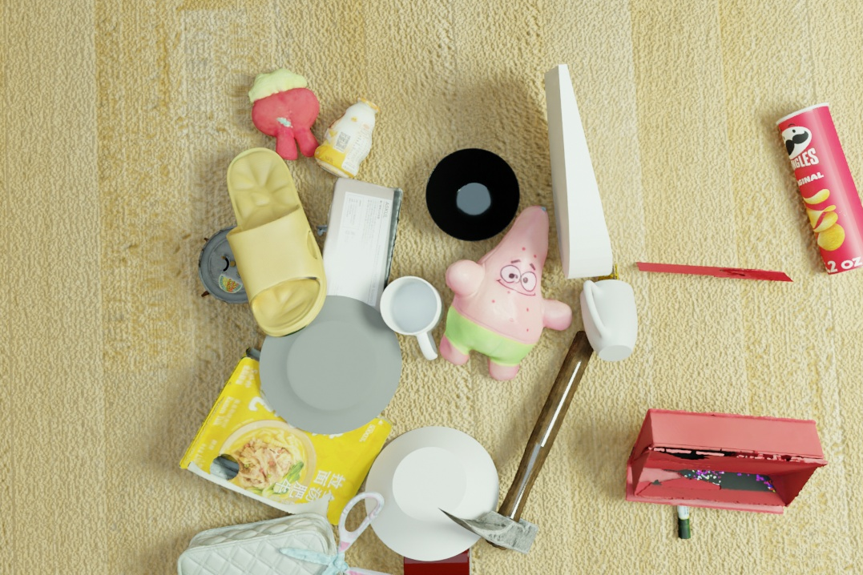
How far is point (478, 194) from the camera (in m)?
0.965
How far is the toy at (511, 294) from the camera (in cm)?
95.7
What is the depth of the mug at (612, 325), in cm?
94.2
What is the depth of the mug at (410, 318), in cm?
96.2
